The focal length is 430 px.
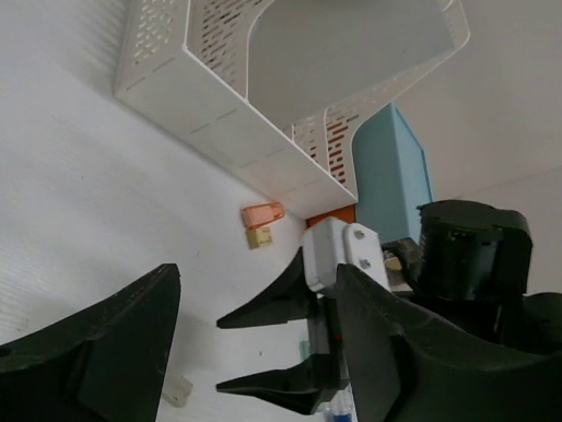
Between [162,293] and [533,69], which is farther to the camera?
[533,69]

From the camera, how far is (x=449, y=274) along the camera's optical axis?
28.1cm

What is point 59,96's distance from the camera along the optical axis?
1.099 ft

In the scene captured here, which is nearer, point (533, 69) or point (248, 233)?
point (248, 233)

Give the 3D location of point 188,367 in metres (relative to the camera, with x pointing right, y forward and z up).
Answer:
(-0.081, 0.367, -0.137)

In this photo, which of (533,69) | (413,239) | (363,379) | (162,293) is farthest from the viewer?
(533,69)

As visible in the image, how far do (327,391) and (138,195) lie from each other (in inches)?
9.00

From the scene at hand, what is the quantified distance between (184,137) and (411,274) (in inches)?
10.44

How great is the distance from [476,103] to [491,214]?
602 millimetres

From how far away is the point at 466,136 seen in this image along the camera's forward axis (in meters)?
0.879

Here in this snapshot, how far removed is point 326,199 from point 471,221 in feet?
0.994

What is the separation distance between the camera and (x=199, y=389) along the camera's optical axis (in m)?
0.369

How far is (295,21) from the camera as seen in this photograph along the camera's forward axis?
489 millimetres

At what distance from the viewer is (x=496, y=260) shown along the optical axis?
0.276 meters

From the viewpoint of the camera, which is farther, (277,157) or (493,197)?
(493,197)

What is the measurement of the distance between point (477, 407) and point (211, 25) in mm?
506

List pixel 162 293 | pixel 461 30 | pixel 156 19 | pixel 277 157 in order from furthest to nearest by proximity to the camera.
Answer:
1. pixel 461 30
2. pixel 277 157
3. pixel 156 19
4. pixel 162 293

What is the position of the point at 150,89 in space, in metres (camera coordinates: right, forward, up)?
(-0.116, 0.379, 0.108)

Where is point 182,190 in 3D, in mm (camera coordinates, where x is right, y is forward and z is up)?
(-98, 425, 20)

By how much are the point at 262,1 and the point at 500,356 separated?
1.481ft

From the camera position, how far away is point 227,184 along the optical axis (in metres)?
0.493

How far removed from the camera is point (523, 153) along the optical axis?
2.980 ft

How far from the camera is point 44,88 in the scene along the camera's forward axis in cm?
32.6
